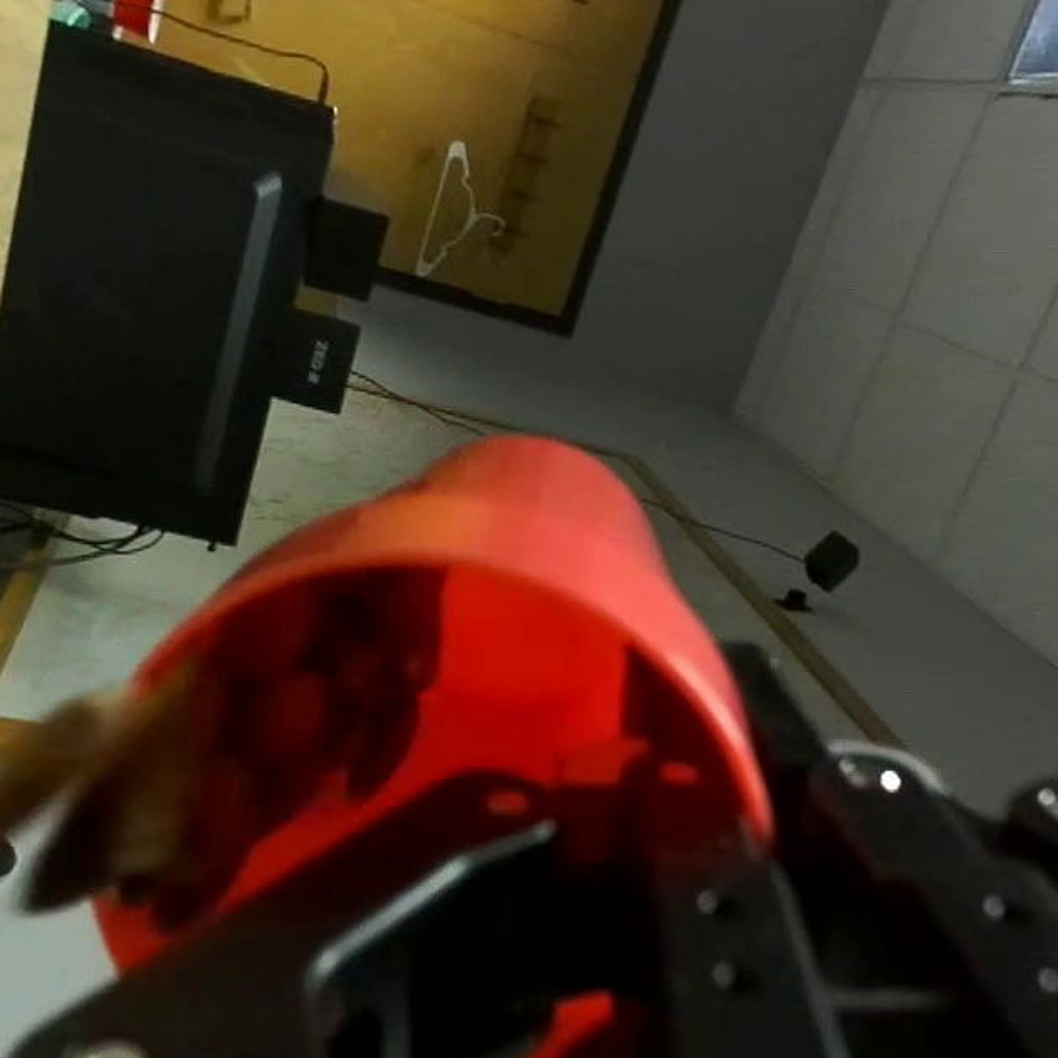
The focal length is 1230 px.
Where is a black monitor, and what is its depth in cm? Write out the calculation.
Pixel: (141, 284)
Endpoints: (83, 515), (218, 74)
Size in the image = sqrt((218 - 83)^2 + (515 - 74)^2) = 461 px
Real size ≈ 34.2 cm
Distance from the camera = focal length * real size / size in the image = 1230 * 34.2 / 461 = 91.2 cm
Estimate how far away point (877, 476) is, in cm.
256.9
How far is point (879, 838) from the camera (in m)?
0.114
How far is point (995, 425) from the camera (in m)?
2.241
